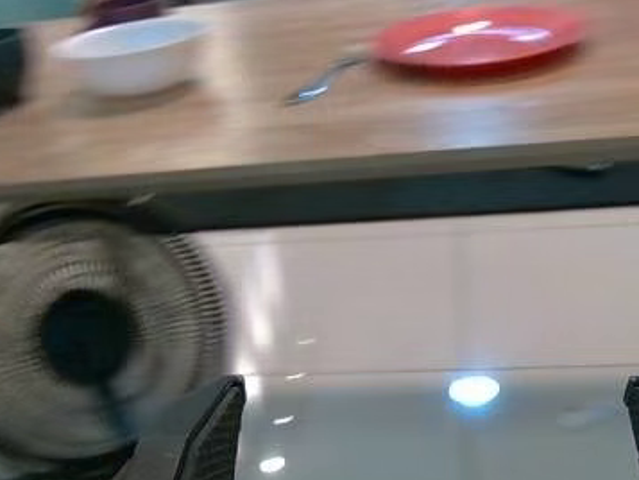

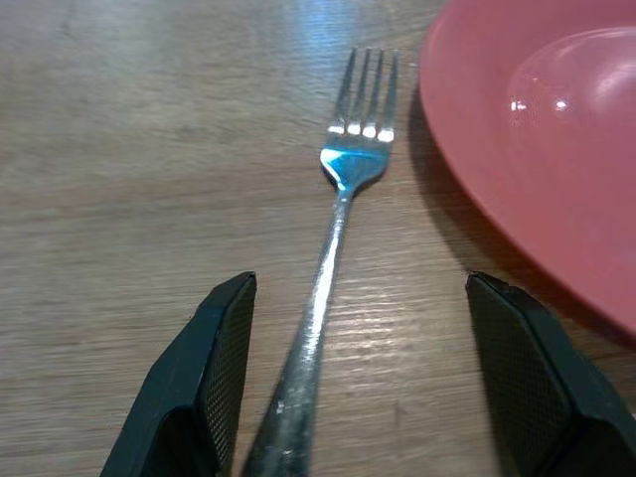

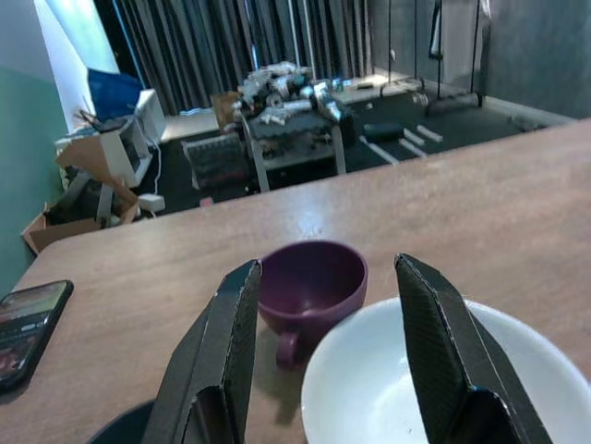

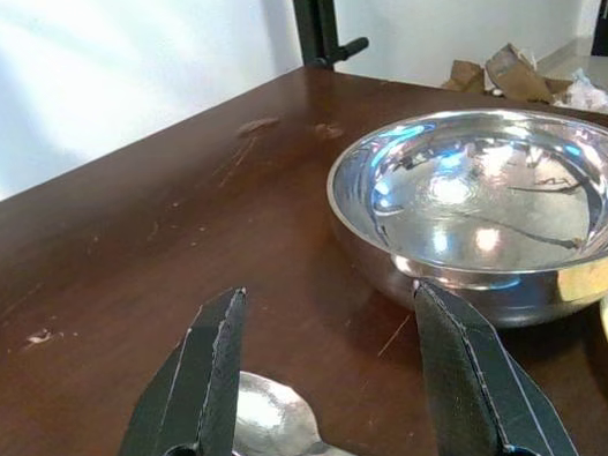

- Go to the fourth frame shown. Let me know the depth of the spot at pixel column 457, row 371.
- Somewhere near 7.9 centimeters.
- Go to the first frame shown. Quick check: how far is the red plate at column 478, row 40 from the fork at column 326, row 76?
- Somewhere around 15.1 centimeters.
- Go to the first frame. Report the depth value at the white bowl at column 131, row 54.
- It's roughly 69.4 centimeters from the lens.
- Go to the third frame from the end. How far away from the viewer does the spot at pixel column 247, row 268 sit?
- Close to 11.2 centimeters.
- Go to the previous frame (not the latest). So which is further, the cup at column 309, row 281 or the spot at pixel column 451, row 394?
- The more distant is the cup at column 309, row 281.
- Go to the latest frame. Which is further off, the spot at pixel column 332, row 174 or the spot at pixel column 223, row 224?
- I'd go with the spot at pixel column 223, row 224.
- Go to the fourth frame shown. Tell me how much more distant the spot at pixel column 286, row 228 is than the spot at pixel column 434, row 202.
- The spot at pixel column 286, row 228 sits 6.3 centimeters further back.
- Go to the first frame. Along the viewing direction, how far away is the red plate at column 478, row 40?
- 70.4 centimeters or so.
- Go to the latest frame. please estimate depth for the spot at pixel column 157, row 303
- The camera is 32.1 centimeters from the spot at pixel column 157, row 303.
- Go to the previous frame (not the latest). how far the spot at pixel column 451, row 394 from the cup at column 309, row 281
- Somewhere around 27.2 centimeters.
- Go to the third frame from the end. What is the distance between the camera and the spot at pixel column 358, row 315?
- Estimated at 10.4 centimeters.
